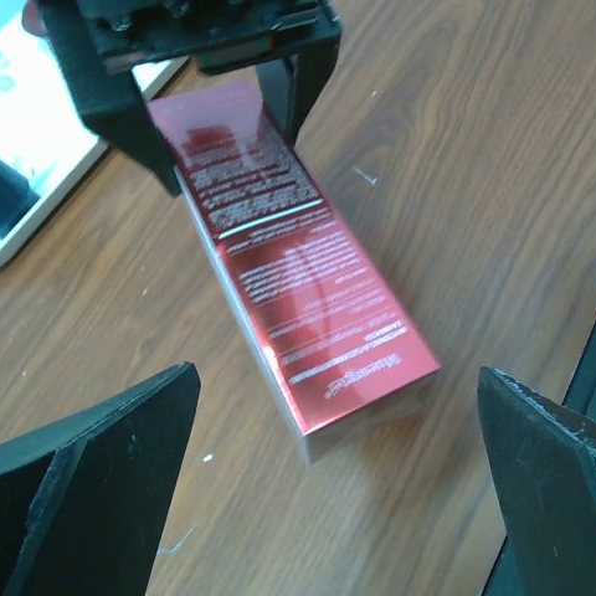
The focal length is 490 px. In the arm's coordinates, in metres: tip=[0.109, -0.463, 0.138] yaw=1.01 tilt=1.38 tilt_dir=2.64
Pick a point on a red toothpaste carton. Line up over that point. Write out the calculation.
Red toothpaste carton: at (332, 335)
Spot straight below the gripper: (362, 408)
Offset right in the picture ≈ -0.010 m
Offset up in the picture ≈ 0.028 m
Picture right, in the arm's axes = (cos(yaw), sin(yaw)) = (cos(1.01), sin(1.01)) = (0.532, 0.847)
Picture up, in the arm's axes = (-sin(yaw), cos(yaw)) = (-0.847, 0.532)
Move = offset right * picture right + offset up * picture up = -0.010 * (0.532, 0.847) + 0.028 * (-0.847, 0.532) = (-0.029, 0.006) m
New position = tip + move = (0.109, -0.463) + (-0.029, 0.006) = (0.080, -0.457) m
Length of the move = sqrt((-0.029)^2 + 0.006^2) = 0.030 m
Already lined up (within 0.02 m)? 0.030 >= 0.02, so no
